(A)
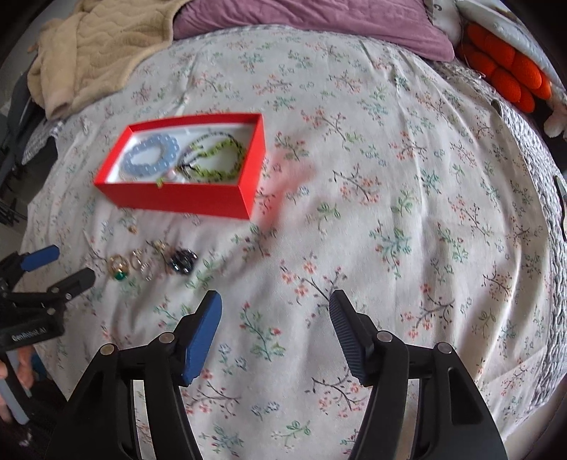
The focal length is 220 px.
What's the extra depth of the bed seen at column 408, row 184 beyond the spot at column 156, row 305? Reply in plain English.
The distance from the camera to the bed seen at column 408, row 184 minus the distance to the spot at column 156, row 305 comes out to 3 cm.
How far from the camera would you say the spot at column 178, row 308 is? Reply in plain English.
From the viewpoint of this photo, the spot at column 178, row 308 is 18 cm away.
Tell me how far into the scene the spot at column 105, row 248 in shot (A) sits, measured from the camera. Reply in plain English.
The spot at column 105, row 248 in shot (A) lies at roughly 20 cm from the camera.
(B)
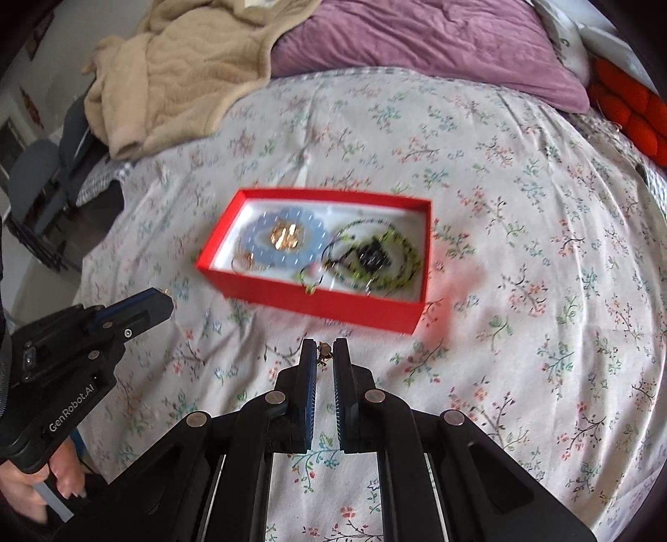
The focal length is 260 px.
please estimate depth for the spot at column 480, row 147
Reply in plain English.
From the lens, the spot at column 480, row 147 is about 26 cm away.
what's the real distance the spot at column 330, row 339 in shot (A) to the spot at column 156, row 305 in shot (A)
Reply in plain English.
Measured in 3D, the distance from the spot at column 330, row 339 in shot (A) to the spot at column 156, row 305 in shot (A) is 16 cm.
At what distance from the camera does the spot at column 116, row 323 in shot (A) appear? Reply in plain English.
The camera is separated from the spot at column 116, row 323 in shot (A) by 17 cm.
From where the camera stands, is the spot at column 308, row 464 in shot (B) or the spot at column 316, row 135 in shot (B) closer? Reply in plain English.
Looking at the spot at column 308, row 464 in shot (B) and the spot at column 316, row 135 in shot (B), the camera sits closer to the spot at column 308, row 464 in shot (B).
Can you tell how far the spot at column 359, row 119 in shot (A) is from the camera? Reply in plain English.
The camera depth at the spot at column 359, row 119 in shot (A) is 24 cm.
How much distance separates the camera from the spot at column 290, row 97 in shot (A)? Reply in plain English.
The camera is separated from the spot at column 290, row 97 in shot (A) by 26 cm.
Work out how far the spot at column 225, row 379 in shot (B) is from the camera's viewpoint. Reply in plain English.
The distance between the lens and the spot at column 225, row 379 in shot (B) is 20 cm.
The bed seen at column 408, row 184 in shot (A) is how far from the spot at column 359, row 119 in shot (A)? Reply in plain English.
The vector from the spot at column 359, row 119 in shot (A) to the bed seen at column 408, row 184 in shot (A) has a length of 11 cm.
